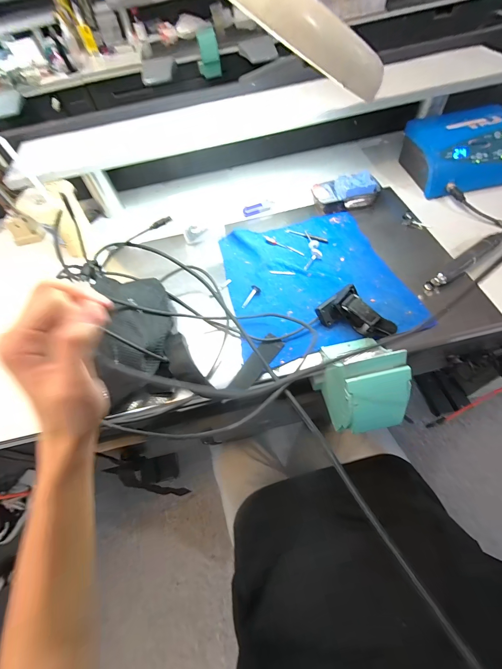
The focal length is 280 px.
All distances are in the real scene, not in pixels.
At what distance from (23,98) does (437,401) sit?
86.98 inches

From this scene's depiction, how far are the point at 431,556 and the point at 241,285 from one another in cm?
52.4

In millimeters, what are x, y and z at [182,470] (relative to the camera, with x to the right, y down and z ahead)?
(-266, 531, 1096)

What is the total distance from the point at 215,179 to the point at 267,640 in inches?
34.60

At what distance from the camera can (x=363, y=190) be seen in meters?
0.547

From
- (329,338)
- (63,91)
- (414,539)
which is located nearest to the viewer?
(329,338)

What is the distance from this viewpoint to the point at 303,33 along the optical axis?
215 mm

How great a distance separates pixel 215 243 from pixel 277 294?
18.8 centimetres

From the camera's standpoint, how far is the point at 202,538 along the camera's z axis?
0.982m

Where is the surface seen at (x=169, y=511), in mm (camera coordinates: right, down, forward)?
(-287, 625, 992)

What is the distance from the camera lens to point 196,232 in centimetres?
56.7

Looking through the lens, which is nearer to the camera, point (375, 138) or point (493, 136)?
point (493, 136)

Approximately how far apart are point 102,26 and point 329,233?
179.8 centimetres

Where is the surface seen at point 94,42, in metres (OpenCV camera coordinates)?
(-0.766, -1.432, 1.377)

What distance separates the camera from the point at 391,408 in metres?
0.336

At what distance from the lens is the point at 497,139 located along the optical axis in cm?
52.8

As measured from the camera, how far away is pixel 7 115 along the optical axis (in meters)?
1.227

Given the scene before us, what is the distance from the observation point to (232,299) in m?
0.477

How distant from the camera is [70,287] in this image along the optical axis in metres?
0.219

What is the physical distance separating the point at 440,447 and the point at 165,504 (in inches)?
41.75

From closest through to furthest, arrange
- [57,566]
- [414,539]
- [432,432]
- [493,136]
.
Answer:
1. [57,566]
2. [414,539]
3. [493,136]
4. [432,432]

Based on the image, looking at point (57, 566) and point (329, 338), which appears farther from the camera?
point (329, 338)

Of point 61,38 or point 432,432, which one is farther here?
point 61,38
